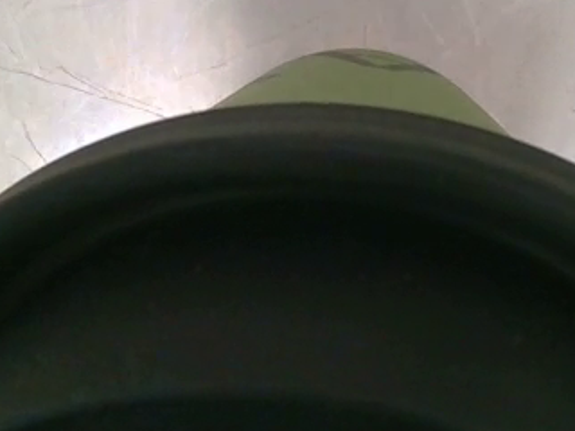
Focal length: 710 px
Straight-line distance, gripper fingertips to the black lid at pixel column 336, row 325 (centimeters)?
Approx. 4.9cm.
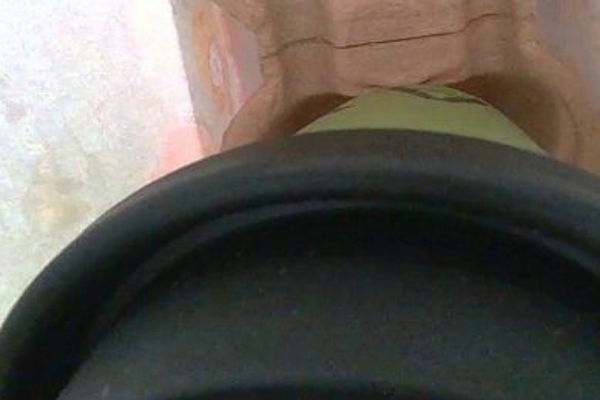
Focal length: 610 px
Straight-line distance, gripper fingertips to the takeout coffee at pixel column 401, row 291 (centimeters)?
Approx. 4.8cm.
